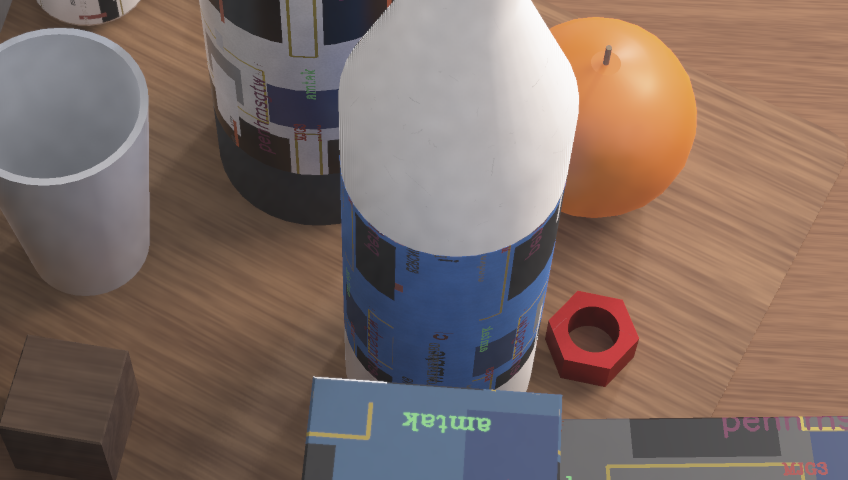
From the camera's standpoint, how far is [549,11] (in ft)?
2.63

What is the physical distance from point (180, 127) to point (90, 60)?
0.320 ft

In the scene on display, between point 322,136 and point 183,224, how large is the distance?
91 mm

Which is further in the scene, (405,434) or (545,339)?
(545,339)

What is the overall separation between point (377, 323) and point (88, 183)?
0.12m

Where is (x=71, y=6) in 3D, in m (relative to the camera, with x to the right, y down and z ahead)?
(-0.156, -0.104, 0.774)

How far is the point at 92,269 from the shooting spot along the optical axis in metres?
0.70

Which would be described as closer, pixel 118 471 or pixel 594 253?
pixel 118 471

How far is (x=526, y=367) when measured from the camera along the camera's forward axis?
2.208 ft

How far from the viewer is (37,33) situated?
66.1 cm

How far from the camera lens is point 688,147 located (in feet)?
2.33

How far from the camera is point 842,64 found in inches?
31.25

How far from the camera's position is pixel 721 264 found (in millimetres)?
737

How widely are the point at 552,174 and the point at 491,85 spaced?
1.91 inches

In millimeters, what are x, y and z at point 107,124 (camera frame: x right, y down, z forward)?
(-127, -46, 700)

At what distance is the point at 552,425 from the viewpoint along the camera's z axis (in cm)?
48.2

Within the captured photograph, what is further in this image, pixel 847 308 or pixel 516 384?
pixel 847 308
